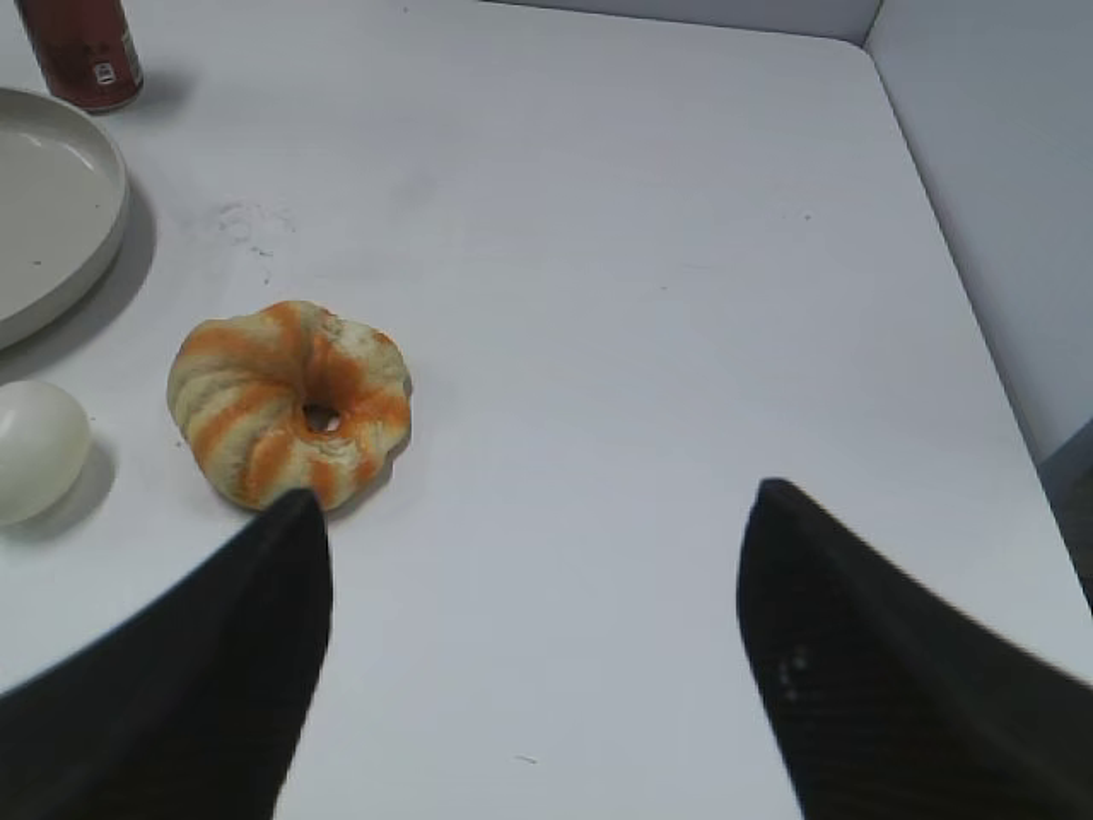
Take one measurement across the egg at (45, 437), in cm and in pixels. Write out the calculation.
True span ≈ 5.3 cm
Edge pixels: (45, 383), (45, 508)
Span in pixels = 508 - 383 = 125 px
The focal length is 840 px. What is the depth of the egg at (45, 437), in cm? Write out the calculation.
Distance = focal length * true span / span in pixels = 840 * 5.3 / 125 = 35.6 cm
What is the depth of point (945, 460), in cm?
42.8
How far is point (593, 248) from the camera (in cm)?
49.6
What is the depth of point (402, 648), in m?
0.343
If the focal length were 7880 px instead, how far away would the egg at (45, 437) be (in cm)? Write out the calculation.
Distance = focal length * true span / span in pixels = 7880 * 5.3 / 125 = 334.1 cm
